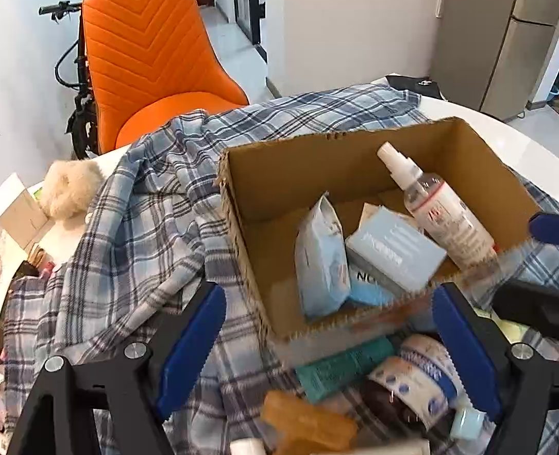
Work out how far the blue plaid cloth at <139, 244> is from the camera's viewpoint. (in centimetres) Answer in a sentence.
Measured from the camera, the blue plaid cloth at <139, 244> is 29.5cm away.
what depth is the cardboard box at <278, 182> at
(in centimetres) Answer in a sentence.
Relative to the camera, the cardboard box at <278, 182> sits at a depth of 24.6cm.
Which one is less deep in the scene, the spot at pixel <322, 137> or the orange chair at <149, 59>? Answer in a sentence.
The spot at pixel <322, 137> and the orange chair at <149, 59> differ in depth, and the closer of them is the spot at pixel <322, 137>.
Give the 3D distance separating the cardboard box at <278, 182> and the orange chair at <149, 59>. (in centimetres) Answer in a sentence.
The cardboard box at <278, 182> and the orange chair at <149, 59> are 87.7cm apart.
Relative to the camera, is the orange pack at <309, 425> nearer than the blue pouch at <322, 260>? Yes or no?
Yes
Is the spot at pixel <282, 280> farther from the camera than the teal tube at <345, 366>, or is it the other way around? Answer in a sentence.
For the spot at pixel <282, 280> versus the teal tube at <345, 366>, the deeper object is the spot at pixel <282, 280>.
